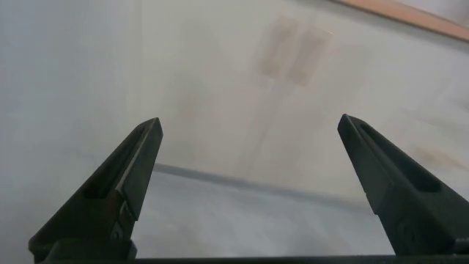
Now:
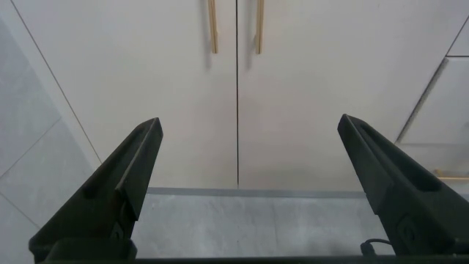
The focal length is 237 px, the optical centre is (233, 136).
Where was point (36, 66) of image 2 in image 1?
[117, 49]
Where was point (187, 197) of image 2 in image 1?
[186, 178]
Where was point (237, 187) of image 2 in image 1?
[235, 176]
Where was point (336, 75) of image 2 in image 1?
[332, 110]
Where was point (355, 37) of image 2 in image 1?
[350, 89]
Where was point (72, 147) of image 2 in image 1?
[115, 118]
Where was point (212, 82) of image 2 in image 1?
[251, 95]
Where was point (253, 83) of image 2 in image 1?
[278, 102]
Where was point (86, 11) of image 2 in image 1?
[182, 24]
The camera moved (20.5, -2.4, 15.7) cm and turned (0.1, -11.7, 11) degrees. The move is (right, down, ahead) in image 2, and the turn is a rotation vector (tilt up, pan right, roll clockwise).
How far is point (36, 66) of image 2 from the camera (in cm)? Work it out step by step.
Same point in image 1: (117, 49)
Lens distortion: too large to triangulate
Depth by eye ≈ 47.8 cm
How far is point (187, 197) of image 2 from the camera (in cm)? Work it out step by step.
Same point in image 1: (186, 178)
Lens distortion: small
With the camera's turn undone = (186, 178) rotated by (-0.1, 11.7, -11) degrees = (243, 181)
Parallax in x = 243 - 187 = 56 px
Pixels from centre = 243 - 233 = 10 px
Depth = (focal length · move right - pixels from centre · move ahead) / parallax = (237 · 20.5 - 10 · 15.7) / 56 = (4858.5 - 157) / 56 = 4701.5 / 56 = 84.0 cm
